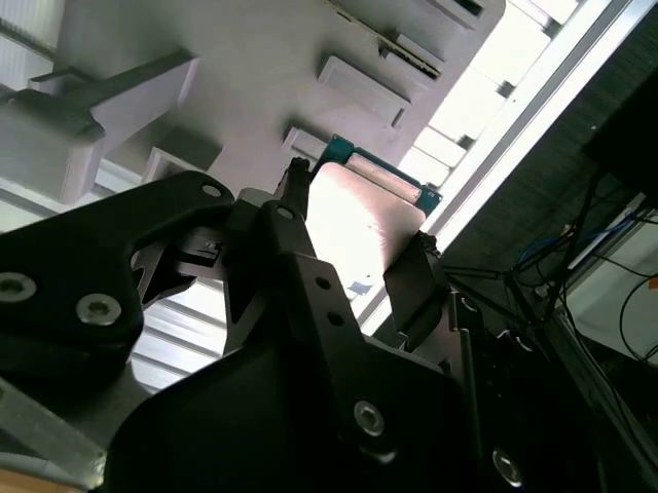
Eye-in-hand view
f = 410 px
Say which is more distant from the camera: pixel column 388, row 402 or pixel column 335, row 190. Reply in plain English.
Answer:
Pixel column 335, row 190, I'd say.
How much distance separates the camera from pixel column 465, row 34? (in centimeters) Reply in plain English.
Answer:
23.2 centimeters, roughly.
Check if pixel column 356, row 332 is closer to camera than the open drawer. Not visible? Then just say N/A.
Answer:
N/A
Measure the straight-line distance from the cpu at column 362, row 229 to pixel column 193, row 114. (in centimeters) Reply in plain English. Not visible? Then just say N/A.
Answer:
It's about 17.0 centimeters.
